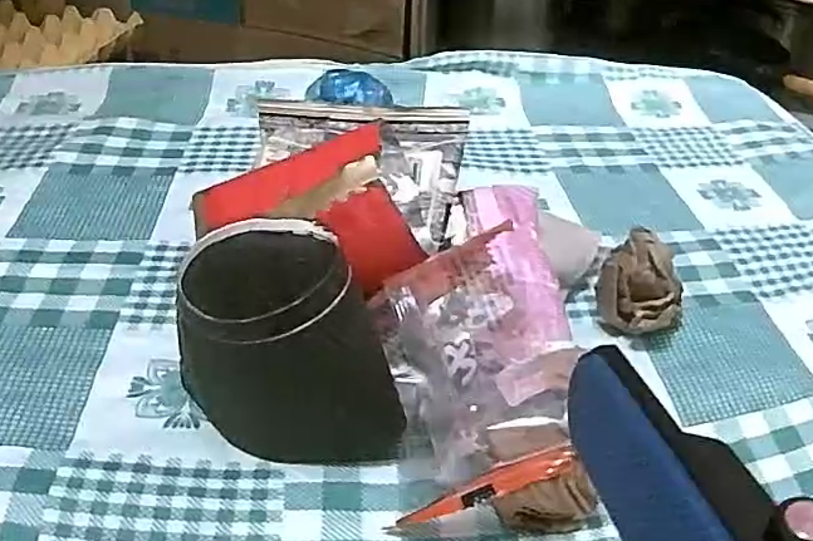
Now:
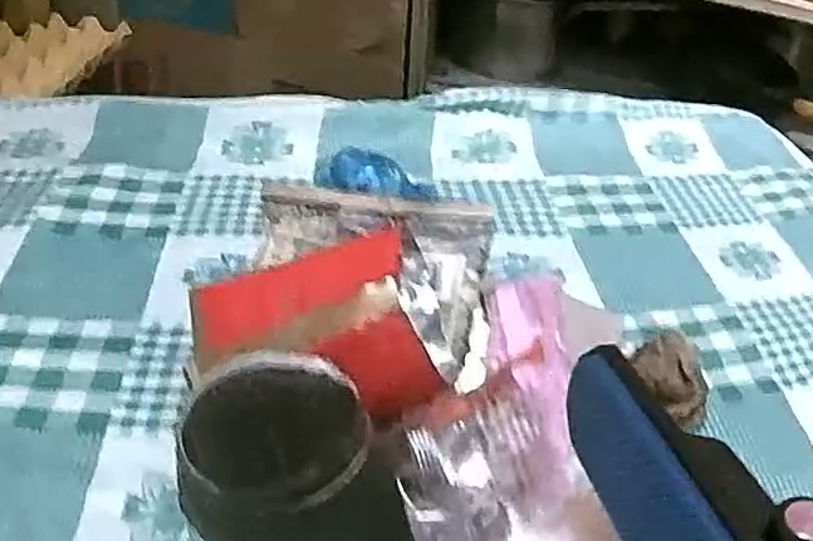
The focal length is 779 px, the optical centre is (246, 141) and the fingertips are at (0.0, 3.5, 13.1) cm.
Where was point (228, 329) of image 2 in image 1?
[226, 221]
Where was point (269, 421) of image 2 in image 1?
[256, 270]
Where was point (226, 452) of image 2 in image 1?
[216, 295]
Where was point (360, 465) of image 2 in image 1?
[339, 299]
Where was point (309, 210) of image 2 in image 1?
[301, 122]
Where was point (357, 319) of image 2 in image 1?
[340, 193]
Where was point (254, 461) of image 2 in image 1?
[241, 301]
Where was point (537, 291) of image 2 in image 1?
[514, 197]
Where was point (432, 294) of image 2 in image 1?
[412, 185]
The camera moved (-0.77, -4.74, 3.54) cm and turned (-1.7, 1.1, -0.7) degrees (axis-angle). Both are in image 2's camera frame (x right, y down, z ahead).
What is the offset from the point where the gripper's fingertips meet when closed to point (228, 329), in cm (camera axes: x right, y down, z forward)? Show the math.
Match in image 1: (226, 221)
Lens distortion: small
With the camera's turn undone = (226, 221) rotated by (1.7, -1.1, 0.7) degrees = (210, 197)
Shift in y = 197 - 329 = -132 px
Pixels from centre = 197 - 141 = 56 px
Depth = (focal length · move down - pixels from centre · move ahead) / shift = (779 · (-4.74) - 56 · 3.54) / (-132) = (-3692.46 - 198.24) / (-132) = -3890.7 / (-132) = 29.5 cm
Right of the camera ≈ -0.7 cm
Down from the camera ≈ 7.3 cm
From the fingertips = (right, down, depth) - fingertips = (-0.7, 7.3, 29.5) - (0.0, 3.5, 13.1) = (-0.7, 3.8, 16.4) cm
Is that point where the fingertips would close? no
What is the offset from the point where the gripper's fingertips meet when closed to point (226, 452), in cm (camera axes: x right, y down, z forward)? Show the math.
Match in image 1: (216, 295)
Lens distortion: too large to triangulate
Depth ≈ 21.1 cm
Right of the camera ≈ -0.6 cm
Down from the camera ≈ 8.9 cm
From the fingertips = (right, down, depth) - fingertips = (-0.6, 8.9, 21.1) - (0.0, 3.5, 13.1) = (-0.6, 5.4, 8.0) cm
Is that point where the fingertips would close? no
